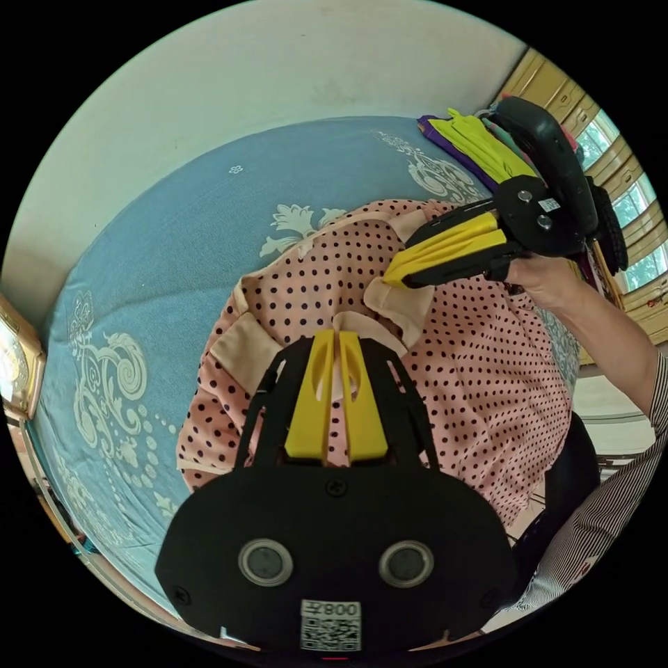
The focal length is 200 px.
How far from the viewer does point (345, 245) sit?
24.0cm

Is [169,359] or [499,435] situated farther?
[499,435]

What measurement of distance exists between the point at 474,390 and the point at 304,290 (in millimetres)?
274

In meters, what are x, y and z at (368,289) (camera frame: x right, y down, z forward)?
(0.039, -0.061, 0.231)

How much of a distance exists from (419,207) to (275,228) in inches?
9.29

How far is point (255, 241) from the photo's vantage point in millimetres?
240

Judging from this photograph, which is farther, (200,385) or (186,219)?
(186,219)

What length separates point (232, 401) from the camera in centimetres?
17.8

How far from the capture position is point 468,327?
0.253 metres

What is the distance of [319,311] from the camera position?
0.732ft

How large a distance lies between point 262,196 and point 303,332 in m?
0.243

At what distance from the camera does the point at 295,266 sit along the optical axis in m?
0.225

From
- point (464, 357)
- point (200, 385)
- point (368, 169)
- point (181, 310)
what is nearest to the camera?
point (200, 385)

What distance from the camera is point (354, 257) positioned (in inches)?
9.47

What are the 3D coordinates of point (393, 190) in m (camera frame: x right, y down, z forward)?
(0.110, -0.289, 0.303)

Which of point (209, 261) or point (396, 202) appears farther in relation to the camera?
point (396, 202)

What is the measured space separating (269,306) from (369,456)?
19.4 centimetres

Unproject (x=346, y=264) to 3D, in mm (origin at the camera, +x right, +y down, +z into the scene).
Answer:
(13, -95, 236)

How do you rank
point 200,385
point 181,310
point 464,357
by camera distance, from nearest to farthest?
point 200,385
point 181,310
point 464,357

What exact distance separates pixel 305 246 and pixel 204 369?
0.186m

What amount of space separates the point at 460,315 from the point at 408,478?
279 millimetres

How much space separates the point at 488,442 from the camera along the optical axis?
0.735 ft

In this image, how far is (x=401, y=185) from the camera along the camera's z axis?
311 millimetres
